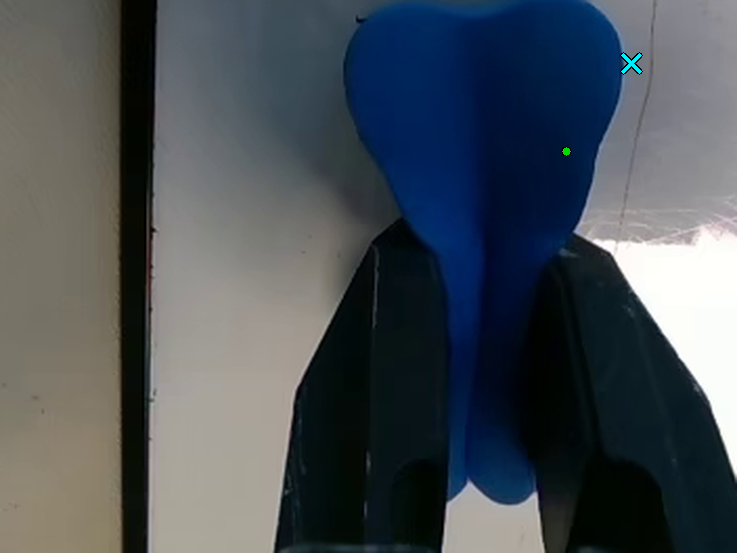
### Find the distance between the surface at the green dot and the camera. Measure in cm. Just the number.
10.2

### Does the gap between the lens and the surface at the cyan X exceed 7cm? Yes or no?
Yes.

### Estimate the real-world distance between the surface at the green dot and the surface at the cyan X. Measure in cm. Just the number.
2.8

